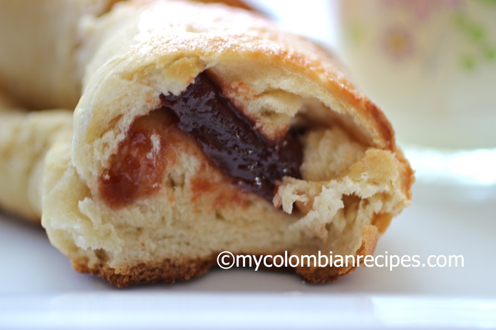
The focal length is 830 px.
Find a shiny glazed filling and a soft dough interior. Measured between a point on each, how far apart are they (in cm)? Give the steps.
Shiny glazed filling: pixel (212, 139), depth ≈ 13.5 cm
Soft dough interior: pixel (225, 209), depth ≈ 13.9 cm
Offset across the image ≈ 1.2 cm
Depth offset = 13.9 - 13.5 = 0.4 cm
Distance = √(offset across the image² + depth offset²) = √(1.2² + 0.4²) = 1.3 cm
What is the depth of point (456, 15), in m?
0.17
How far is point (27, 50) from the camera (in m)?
0.17
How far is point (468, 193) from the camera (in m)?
0.18
